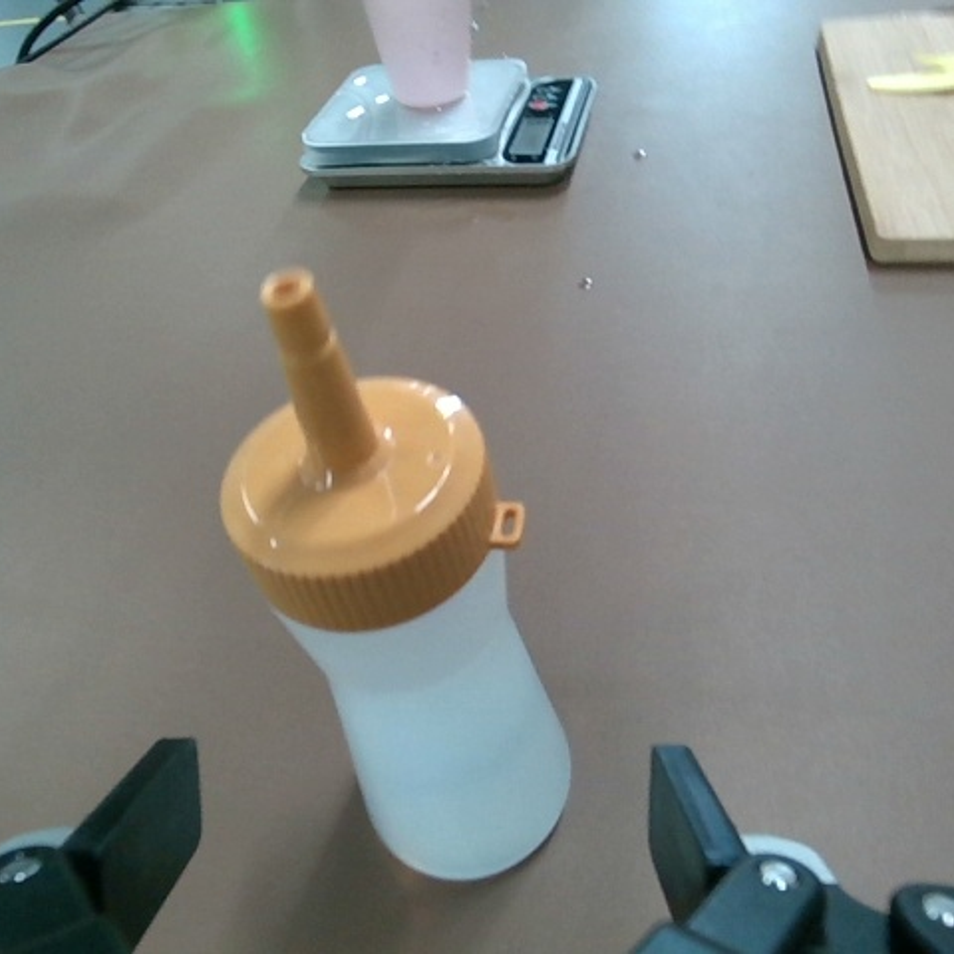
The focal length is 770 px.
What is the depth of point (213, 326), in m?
0.47
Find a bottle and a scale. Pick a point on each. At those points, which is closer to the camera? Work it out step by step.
Bottle: pixel (364, 515), depth ~ 13.5 cm
Scale: pixel (513, 130), depth ~ 55.2 cm
Compare the depths: 13.5 < 55.2
Closer to the camera: bottle
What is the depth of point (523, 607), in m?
0.31
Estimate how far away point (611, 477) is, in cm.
34.8
